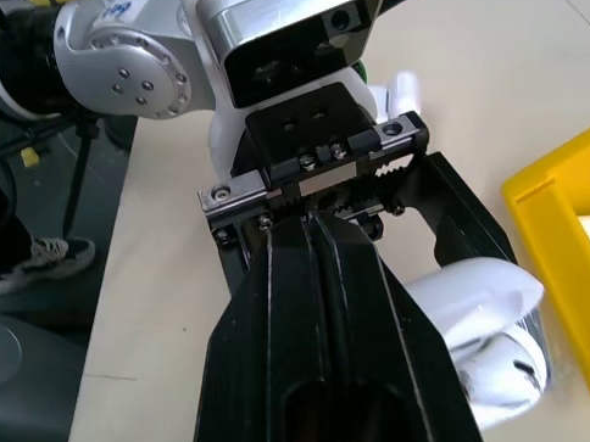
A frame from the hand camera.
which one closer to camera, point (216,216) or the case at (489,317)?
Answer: case at (489,317)
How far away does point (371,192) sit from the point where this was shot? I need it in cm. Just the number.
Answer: 16.4
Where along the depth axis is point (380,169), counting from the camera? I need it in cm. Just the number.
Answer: 16.3
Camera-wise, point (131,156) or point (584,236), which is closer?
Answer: point (584,236)
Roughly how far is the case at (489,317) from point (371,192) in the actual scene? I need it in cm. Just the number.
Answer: 6.8
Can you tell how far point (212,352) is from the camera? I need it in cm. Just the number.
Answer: 6.4
